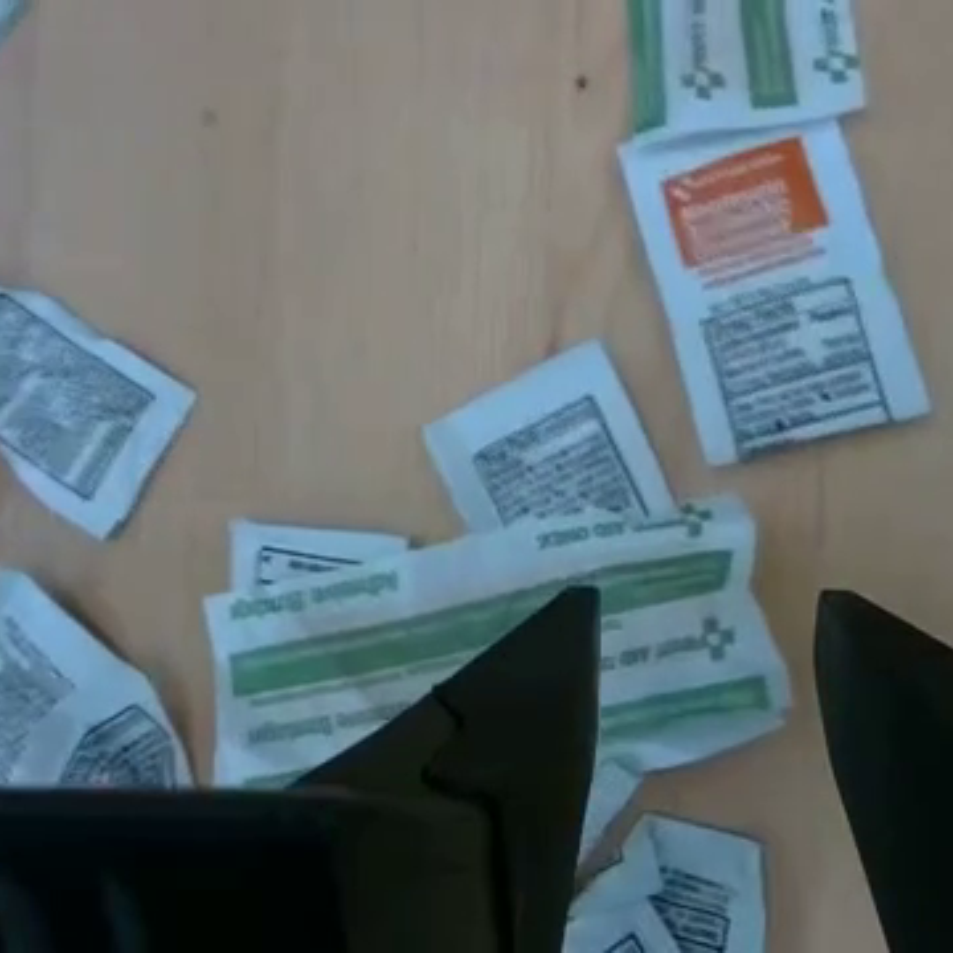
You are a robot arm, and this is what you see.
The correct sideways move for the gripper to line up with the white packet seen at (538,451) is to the left.
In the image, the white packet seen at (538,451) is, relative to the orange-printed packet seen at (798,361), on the left.
